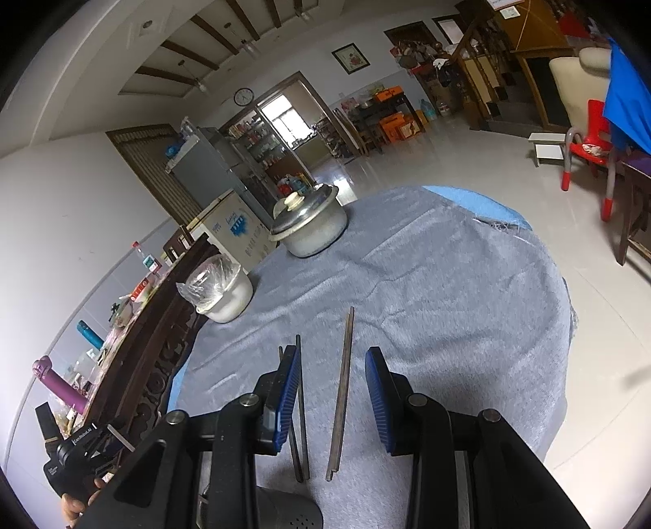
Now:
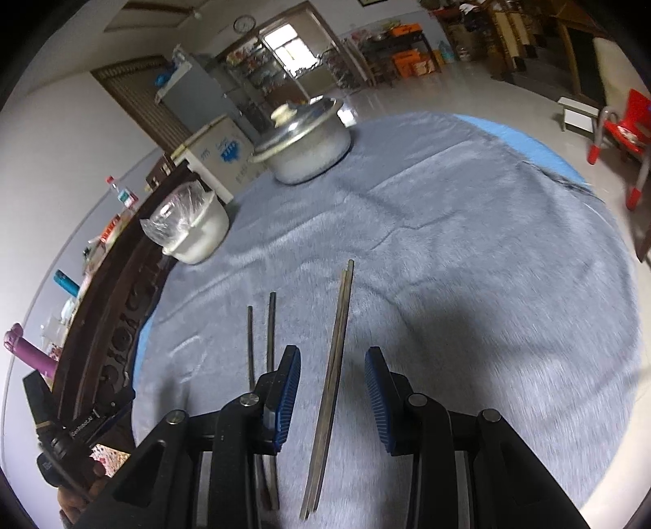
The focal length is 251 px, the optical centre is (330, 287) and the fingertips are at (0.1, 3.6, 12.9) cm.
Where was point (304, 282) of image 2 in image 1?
[320, 325]
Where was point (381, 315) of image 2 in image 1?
[373, 336]
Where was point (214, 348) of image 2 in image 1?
[251, 380]
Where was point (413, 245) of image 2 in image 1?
[391, 291]
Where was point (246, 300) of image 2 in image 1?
[276, 343]
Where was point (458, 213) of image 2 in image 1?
[421, 266]
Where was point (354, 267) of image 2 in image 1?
[354, 310]
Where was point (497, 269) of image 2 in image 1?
[446, 296]
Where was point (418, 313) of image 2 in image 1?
[396, 332]
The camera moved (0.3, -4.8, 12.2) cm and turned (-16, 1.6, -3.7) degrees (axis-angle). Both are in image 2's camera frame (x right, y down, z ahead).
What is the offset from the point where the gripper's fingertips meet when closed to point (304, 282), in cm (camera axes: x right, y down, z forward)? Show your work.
Same point in image 1: (320, 325)
Lens distortion: small
With the camera's turn undone = (320, 325) rotated by (16, -1.6, 3.7) degrees = (313, 254)
Parallax in y = 254 - 282 = -28 px
Pixels from centre = 254 - 287 = -33 px
Depth = (focal length * move down - pixels from centre * move ahead) / parallax = (251 * (-4.8) - (-33) * 12.2) / (-28) = (-1204.8 - (-402.6)) / (-28) = -802.2 / (-28) = 28.7 cm
Right of the camera = (x - centre x) * depth / focal length = (304 - 330) * 28.7 / 251 = -3.0 cm
Down from the camera = (y - centre y) * depth / focal length = (282 - 287) * 28.7 / 251 = -0.6 cm
From the fingertips = (right, down, depth) - fingertips = (-3.0, -0.6, 28.7) - (0.1, 3.6, 12.9) = (-3.1, -4.2, 15.8) cm
Between the fingers? no
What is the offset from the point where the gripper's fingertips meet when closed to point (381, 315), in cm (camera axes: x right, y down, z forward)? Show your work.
Same point in image 1: (373, 336)
Lens distortion: small
With the camera's turn undone = (373, 336) rotated by (16, -1.6, 3.7) degrees = (364, 268)
Parallax in y = 268 - 315 = -47 px
Pixels from centre = 268 - 287 = -19 px
Depth = (focal length * move down - pixels from centre * move ahead) / parallax = (251 * (-4.8) - (-19) * 12.2) / (-47) = (-1204.8 - (-231.8)) / (-47) = -973 / (-47) = 20.7 cm
Right of the camera ≈ 4.3 cm
Down from the camera ≈ 2.4 cm
From the fingertips = (right, down, depth) - fingertips = (4.3, 2.4, 20.7) - (0.1, 3.6, 12.9) = (4.2, -1.2, 7.8) cm
Between the fingers? no
